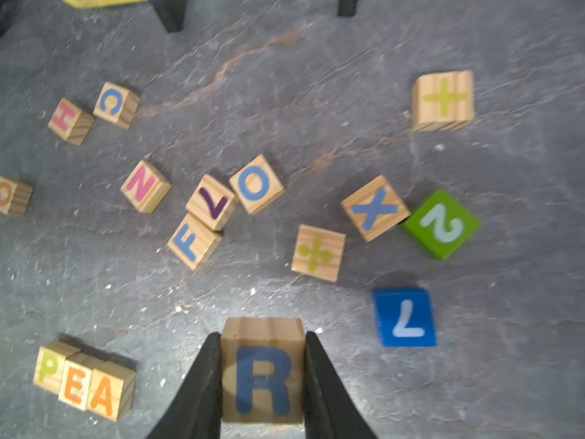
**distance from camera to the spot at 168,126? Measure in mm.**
205

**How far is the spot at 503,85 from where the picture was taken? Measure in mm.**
174

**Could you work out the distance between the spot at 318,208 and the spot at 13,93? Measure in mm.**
356

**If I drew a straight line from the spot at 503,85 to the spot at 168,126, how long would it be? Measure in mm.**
249

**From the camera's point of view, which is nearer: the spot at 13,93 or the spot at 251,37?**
spot at 251,37

